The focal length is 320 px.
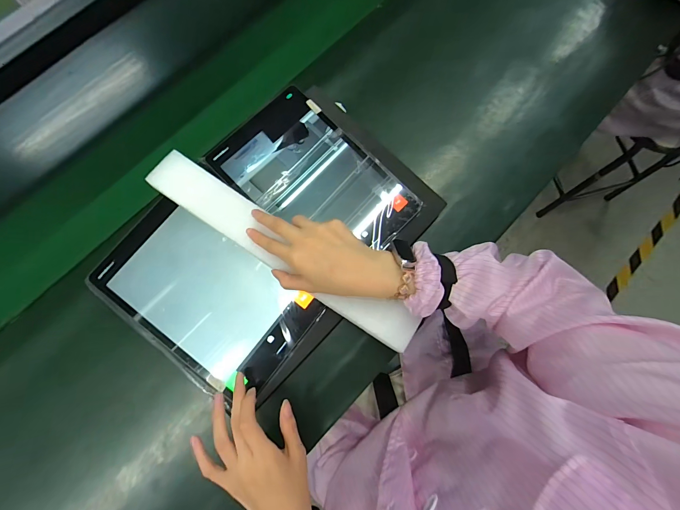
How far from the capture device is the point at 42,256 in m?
0.466

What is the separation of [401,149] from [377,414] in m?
0.428

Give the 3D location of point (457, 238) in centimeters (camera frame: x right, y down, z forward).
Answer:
(17.3, -2.5, 47.1)

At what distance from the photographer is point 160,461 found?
1.331ft

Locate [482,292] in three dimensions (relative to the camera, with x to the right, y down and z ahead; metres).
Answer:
(0.150, 0.039, 0.335)

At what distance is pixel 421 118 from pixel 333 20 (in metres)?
0.233

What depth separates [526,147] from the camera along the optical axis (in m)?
0.516

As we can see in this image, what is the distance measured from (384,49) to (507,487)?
589mm

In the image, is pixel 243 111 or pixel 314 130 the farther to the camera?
pixel 243 111

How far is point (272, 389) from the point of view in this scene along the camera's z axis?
1.304 feet

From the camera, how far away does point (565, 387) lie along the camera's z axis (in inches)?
9.82

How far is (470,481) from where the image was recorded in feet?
0.834

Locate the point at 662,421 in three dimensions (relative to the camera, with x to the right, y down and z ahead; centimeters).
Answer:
(17.9, 9.3, 17.7)

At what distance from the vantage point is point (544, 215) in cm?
175.8

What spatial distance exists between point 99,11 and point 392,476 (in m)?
0.834

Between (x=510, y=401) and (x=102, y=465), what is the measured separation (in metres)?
0.495

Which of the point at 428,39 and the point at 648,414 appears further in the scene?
the point at 428,39

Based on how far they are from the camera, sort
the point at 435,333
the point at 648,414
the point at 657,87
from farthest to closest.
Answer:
the point at 657,87 → the point at 435,333 → the point at 648,414

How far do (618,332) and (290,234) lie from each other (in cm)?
31.0

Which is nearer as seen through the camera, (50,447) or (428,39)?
(50,447)

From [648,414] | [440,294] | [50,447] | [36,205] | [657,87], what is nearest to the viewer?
[648,414]

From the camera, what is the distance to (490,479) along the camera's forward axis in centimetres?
24.5

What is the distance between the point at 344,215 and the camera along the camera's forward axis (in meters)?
0.442
